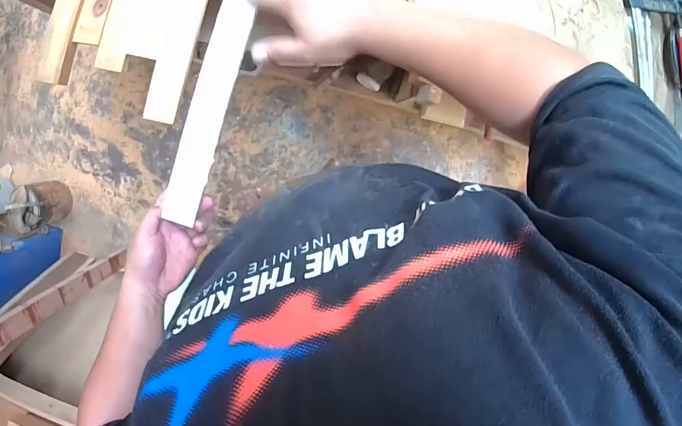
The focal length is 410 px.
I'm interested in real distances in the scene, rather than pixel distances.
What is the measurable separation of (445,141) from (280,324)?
1300 mm

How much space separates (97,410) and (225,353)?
0.257 meters

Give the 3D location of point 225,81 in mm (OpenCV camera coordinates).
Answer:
(-133, -157, 452)

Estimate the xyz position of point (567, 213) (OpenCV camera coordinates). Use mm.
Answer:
(149, 2, 238)

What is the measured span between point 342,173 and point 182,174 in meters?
0.215

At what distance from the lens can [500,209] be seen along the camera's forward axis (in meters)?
0.249

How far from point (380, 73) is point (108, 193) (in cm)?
103.6

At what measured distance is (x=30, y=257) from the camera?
106.2 centimetres

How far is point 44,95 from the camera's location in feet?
4.009

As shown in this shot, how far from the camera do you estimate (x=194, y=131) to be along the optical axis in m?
0.457

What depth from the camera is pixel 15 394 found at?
670mm

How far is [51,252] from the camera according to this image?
1208 millimetres

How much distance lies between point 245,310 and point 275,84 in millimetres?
1190

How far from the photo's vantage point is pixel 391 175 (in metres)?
0.372

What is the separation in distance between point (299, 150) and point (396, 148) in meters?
0.338

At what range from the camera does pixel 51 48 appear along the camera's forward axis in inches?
15.73

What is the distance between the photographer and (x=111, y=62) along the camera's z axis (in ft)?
1.397

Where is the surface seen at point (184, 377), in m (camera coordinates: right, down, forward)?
(-0.096, 0.107, 0.231)
